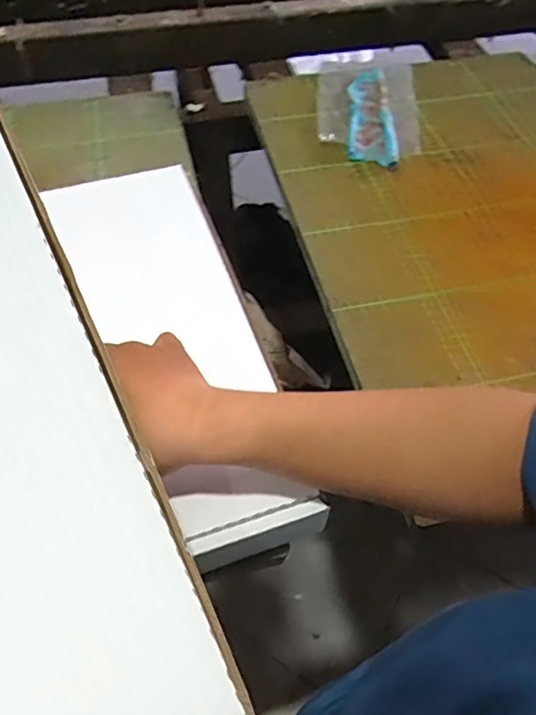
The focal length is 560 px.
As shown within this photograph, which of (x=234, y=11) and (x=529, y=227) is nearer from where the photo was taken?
(x=529, y=227)

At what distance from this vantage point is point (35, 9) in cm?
83.3

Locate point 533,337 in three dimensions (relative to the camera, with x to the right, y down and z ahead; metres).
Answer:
(0.237, -0.018, 0.503)

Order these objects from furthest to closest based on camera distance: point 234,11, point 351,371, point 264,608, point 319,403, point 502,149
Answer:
point 264,608 > point 234,11 > point 502,149 > point 351,371 > point 319,403

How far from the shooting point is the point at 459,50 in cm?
88.9

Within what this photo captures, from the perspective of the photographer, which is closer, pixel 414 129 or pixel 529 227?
pixel 529 227

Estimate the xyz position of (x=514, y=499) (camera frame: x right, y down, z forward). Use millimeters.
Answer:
(131, 75, 298)

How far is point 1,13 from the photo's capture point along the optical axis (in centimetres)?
83.6

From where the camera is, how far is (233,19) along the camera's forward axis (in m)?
0.80

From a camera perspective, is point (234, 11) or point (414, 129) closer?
point (414, 129)

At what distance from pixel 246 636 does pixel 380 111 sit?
107.7 centimetres

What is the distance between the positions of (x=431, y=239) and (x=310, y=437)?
1.080ft

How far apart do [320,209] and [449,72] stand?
1.241 feet

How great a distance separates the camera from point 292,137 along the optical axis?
2.227 feet

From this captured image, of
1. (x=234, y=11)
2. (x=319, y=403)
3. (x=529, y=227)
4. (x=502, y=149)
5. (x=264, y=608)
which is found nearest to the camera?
(x=319, y=403)

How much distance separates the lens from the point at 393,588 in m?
1.23

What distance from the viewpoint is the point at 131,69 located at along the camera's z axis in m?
0.81

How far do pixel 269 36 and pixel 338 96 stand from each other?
0.19 meters

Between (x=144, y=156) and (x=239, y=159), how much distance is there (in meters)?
0.27

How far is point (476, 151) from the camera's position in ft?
2.20

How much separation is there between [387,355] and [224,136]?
500mm

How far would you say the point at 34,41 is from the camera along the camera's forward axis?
2.373ft

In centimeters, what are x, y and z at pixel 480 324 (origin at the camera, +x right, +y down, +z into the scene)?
(19.1, -3.0, 50.5)
